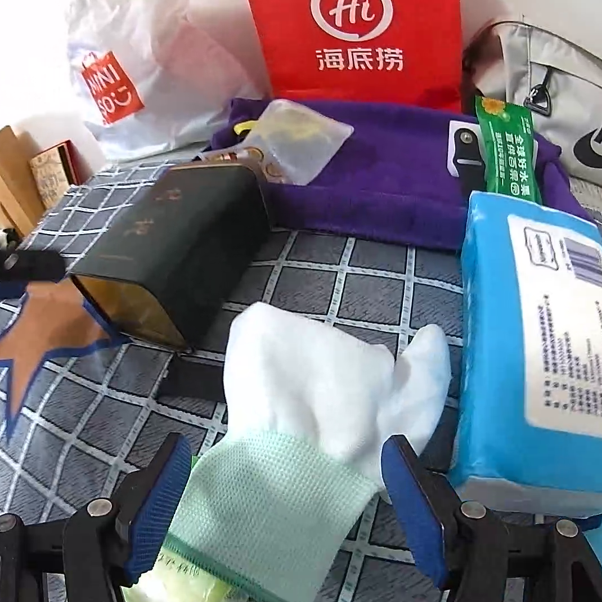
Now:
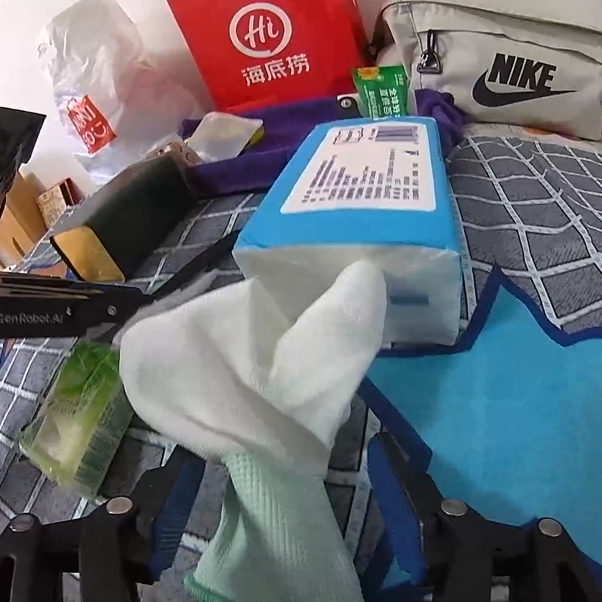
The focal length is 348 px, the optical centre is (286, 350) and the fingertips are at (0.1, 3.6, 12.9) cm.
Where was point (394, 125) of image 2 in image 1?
[577, 239]
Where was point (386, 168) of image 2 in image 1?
out of view
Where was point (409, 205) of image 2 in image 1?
out of view
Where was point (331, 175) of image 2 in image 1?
[560, 351]
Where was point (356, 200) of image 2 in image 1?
[593, 416]
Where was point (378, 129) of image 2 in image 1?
[566, 245]
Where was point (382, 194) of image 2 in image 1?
out of view
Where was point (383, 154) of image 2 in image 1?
[592, 313]
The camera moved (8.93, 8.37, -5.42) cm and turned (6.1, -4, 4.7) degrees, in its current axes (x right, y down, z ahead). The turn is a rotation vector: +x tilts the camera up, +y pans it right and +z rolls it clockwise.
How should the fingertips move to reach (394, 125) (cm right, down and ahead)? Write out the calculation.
Match in image 1: (577, 239)
Lens distortion: too large to triangulate
Depth by eye ~ 17.6 cm
Right of the camera ~ 6.7 cm
Down from the camera ~ -14.1 cm
From the fingertips = (right, down, depth) - fingertips = (6.7, -14.1, 17.6) - (0.1, 3.6, 12.9) = (6.6, -17.7, 4.7) cm
If I closed now, would that point be between the fingertips? no
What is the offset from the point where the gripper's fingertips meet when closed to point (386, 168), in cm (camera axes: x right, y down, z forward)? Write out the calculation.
Match in image 1: out of view, so can't triangulate
Depth by eye ~ 14.1 cm
Right of the camera ~ 4.6 cm
Down from the camera ~ -8.5 cm
From the fingertips = (right, down, depth) - fingertips = (4.6, -8.5, 14.1) - (0.1, 3.6, 12.9) = (4.5, -12.1, 1.2) cm
If I closed now, would that point be between the fingertips? no
